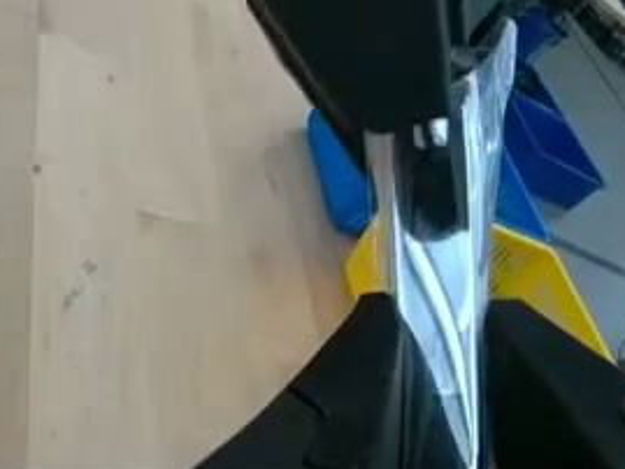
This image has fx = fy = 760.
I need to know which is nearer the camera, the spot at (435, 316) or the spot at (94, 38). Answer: The spot at (435, 316).
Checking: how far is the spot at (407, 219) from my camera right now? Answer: ~97 millimetres.
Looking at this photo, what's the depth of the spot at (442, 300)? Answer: ~94 millimetres.
